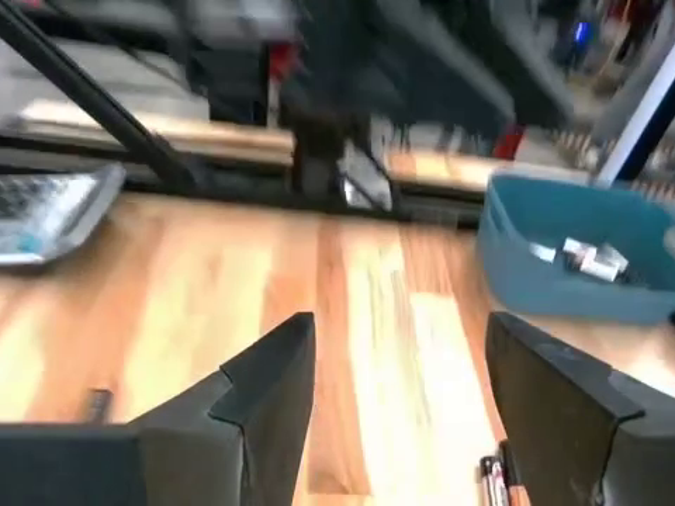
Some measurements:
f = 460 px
**Question:** What's the camera's distance to point (x=20, y=363) (centimetres)? Leave out the unit.
**Answer:** 31.2

**Question:** How long would a straight line from point (x=20, y=363) to point (x=357, y=141) be (centimetres)? Leave out the unit.
**Answer:** 33.8

**Question:** Report the depth value at point (x=540, y=409). Measure in centimetres. Leave out the unit.
**Answer:** 7.6

**Question:** Check which of point (x=35, y=219) and point (x=342, y=453) is farther from the camera.
**Answer:** point (x=35, y=219)

